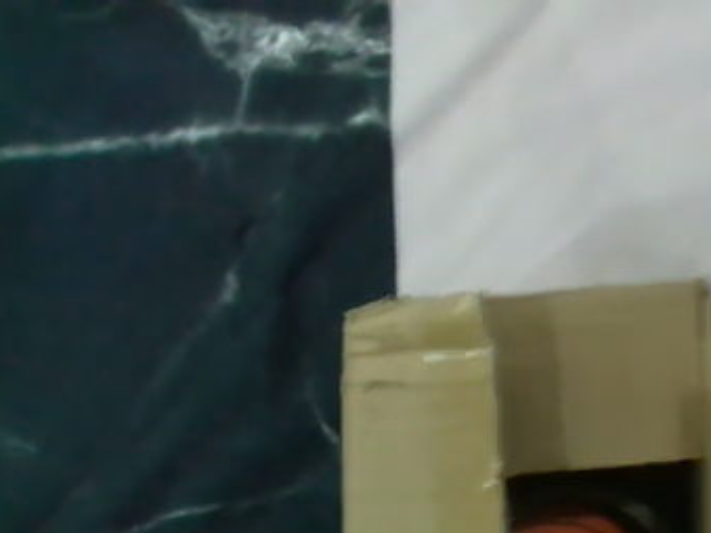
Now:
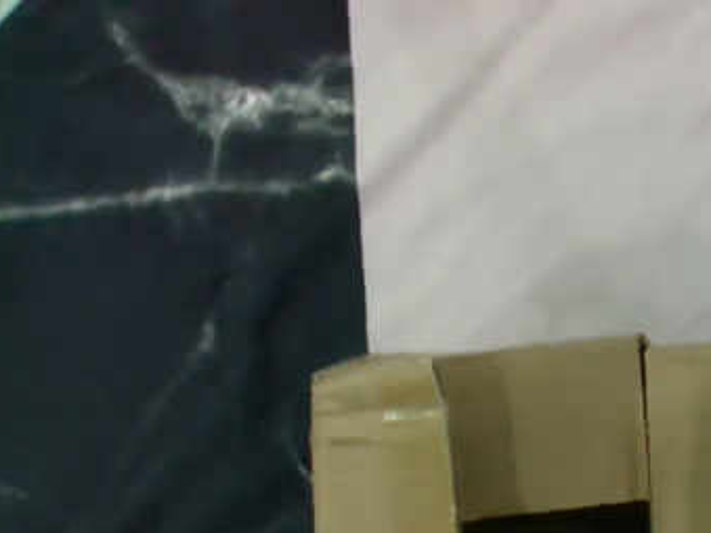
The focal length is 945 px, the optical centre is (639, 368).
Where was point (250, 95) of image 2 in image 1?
[283, 33]
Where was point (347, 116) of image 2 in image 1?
[384, 58]
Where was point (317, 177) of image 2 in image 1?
[351, 120]
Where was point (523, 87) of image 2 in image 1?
[568, 30]
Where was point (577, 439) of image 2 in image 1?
[630, 390]
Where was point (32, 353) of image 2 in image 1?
[45, 299]
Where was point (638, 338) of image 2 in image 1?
[698, 284]
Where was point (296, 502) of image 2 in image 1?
[320, 462]
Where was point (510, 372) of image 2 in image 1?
[559, 315]
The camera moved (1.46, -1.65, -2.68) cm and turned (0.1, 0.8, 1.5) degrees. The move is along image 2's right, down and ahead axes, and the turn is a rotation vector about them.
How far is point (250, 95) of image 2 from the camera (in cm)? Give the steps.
In image 1: (283, 33)
Lens distortion: small
Corrected for the turn = (283, 33) rotated by (-0.1, -0.8, -1.5) degrees = (259, 43)
Shift in y = 43 - 95 = -52 px
Pixels from centre = 43 - 368 = -325 px
Depth = (focal length * move down - pixels from centre * move ahead) / shift = (945 * (-1.65) - (-325) * (-2.68)) / (-52) = (-1559.25 - 871) / (-52) = -2430.25 / (-52) = 46.7 cm
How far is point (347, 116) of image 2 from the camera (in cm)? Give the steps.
In image 1: (384, 58)
Lens distortion: small
Corrected for the turn = (384, 58) rotated by (-0.1, -0.8, -1.5) degrees = (362, 66)
Shift in y = 66 - 116 = -50 px
Pixels from centre = 66 - 368 = -302 px
Depth = (focal length * move down - pixels from centre * move ahead) / shift = (945 * (-1.65) - (-302) * (-2.68)) / (-50) = (-1559.25 - 809.36) / (-50) = -2368.61 / (-50) = 47.4 cm
